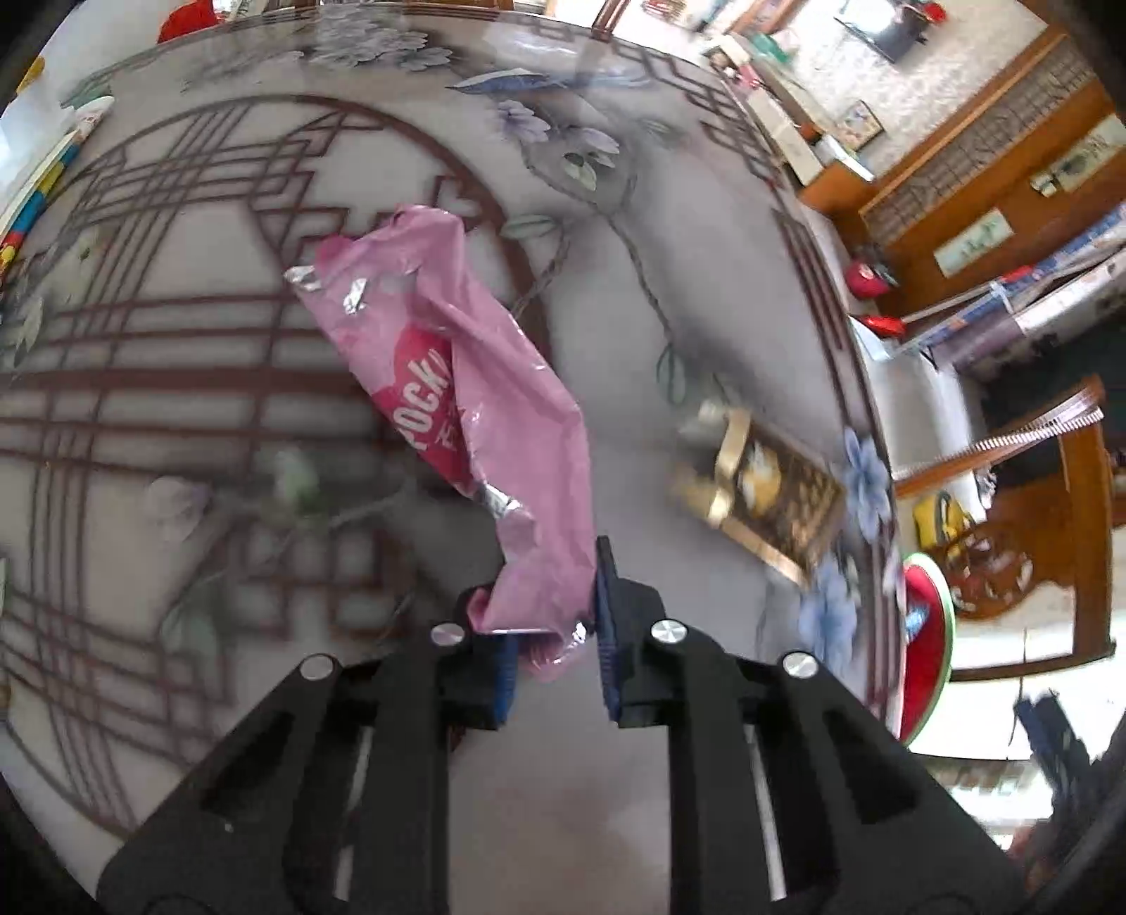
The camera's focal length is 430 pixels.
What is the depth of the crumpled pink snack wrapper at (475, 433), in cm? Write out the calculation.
Physical size ≈ 4.2 cm
Opposite edges: (425, 460), (564, 386)
Apparent size = √((564 − 425)² + (460 − 386)²) = 157 px
Distance from the camera = focal length × physical size / apparent size = 430 × 4.2 / 157 = 11.5 cm
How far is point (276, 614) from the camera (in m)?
0.112
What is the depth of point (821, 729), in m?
0.047
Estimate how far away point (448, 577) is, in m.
0.135
